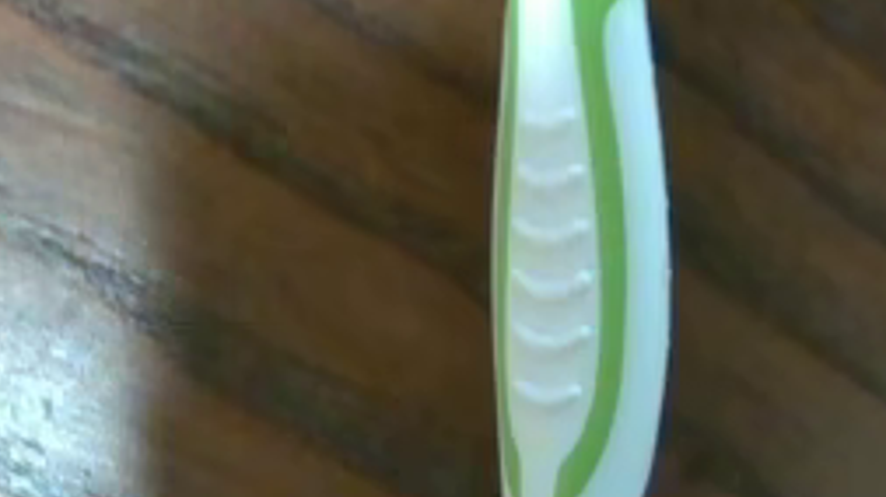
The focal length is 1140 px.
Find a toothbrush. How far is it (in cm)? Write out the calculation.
Location: (576, 113)
Edge pixels: (495, 339), (667, 339)
Size in pixels = 667 - 495 = 172 px
True size: about 1.3 cm
Distance = focal length * true size / size in pixels = 1140 * 1.3 / 172 = 8.6 cm
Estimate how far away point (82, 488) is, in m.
0.091
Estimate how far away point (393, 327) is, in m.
0.090
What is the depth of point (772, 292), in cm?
9.3
